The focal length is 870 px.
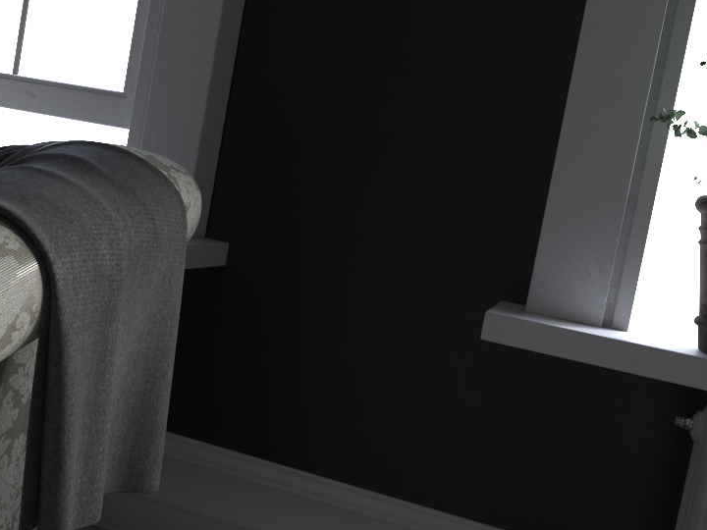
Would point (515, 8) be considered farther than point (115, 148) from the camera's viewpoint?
Yes

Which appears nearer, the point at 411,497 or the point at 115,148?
the point at 115,148

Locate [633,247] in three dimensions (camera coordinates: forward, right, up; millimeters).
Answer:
(2077, 661, 41)

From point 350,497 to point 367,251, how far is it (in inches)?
26.5

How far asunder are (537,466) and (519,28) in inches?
44.3

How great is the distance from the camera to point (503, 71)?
225cm

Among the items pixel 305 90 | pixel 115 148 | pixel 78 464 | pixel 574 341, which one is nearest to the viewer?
pixel 78 464

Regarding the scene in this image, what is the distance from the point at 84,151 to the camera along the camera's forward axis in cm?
141

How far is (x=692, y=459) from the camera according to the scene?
1.98m

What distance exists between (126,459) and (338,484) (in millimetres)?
1073

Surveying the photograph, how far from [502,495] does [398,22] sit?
4.19ft

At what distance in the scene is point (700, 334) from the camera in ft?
6.47

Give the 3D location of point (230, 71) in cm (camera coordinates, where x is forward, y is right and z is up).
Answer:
(244, -35, 55)

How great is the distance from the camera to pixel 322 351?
7.93ft

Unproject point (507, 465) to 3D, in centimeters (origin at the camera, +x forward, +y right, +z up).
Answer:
(229, 40, -52)

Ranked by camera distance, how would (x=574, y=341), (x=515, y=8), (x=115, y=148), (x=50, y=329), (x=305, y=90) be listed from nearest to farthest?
(x=50, y=329), (x=115, y=148), (x=574, y=341), (x=515, y=8), (x=305, y=90)

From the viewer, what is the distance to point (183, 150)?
2360 mm

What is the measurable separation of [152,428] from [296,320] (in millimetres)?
1004

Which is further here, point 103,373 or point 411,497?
point 411,497

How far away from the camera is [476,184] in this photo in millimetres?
2282

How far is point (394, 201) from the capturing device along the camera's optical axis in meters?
2.35

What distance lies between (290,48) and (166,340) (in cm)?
122

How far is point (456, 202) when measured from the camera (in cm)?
230
